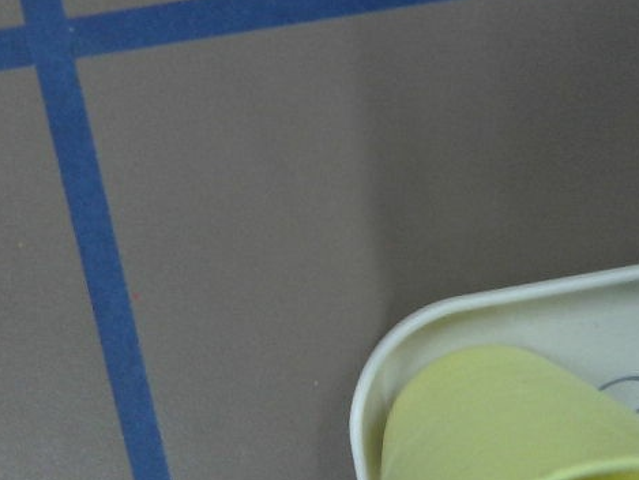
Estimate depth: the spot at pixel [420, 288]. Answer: Roughly 176 millimetres
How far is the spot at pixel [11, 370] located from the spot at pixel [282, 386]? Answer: Roughly 73 millimetres
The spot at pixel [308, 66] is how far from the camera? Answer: Roughly 166 millimetres
